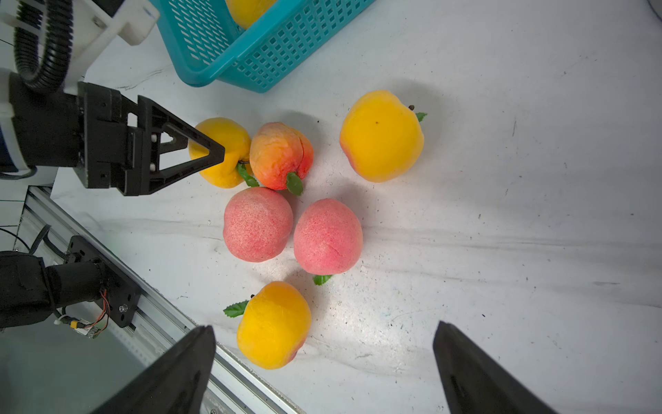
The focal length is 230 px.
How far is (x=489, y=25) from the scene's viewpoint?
23.5cm

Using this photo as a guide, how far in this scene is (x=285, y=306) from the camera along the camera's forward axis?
235 millimetres

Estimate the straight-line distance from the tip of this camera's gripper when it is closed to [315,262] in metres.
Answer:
0.119

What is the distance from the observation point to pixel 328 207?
0.226 metres

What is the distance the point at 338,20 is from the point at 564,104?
0.237 metres

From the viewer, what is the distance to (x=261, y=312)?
230mm

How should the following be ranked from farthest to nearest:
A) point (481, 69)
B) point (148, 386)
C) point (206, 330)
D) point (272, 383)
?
point (272, 383), point (481, 69), point (206, 330), point (148, 386)

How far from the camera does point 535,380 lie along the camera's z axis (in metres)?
0.210

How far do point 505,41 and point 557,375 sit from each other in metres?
0.294

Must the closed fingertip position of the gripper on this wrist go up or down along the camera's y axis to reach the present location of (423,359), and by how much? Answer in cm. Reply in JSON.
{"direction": "down", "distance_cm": 9.7}

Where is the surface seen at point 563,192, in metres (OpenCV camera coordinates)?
(0.219, -0.012, 0.210)

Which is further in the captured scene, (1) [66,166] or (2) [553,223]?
(2) [553,223]

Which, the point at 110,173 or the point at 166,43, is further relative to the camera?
the point at 166,43

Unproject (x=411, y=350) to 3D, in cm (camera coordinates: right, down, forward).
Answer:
(9.4, 14.1, 24.4)

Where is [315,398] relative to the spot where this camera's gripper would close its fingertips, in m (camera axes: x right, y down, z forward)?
(-0.008, 0.162, 0.180)

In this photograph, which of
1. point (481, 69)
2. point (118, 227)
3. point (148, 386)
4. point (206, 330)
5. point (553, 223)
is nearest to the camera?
point (148, 386)

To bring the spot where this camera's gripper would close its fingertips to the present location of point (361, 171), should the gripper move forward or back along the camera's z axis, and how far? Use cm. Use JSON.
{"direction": "forward", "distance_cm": 12.5}

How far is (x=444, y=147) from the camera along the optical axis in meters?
0.243

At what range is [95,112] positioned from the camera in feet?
0.510

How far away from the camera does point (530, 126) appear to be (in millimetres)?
220

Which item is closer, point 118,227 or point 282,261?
point 282,261

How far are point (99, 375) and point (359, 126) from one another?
0.574 m

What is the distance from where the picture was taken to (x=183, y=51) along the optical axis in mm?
235

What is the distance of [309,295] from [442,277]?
0.151 m

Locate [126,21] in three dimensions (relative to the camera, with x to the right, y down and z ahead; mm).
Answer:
(-148, -130, 175)

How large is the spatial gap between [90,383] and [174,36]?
55.0 centimetres

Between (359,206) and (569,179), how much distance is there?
0.628 ft
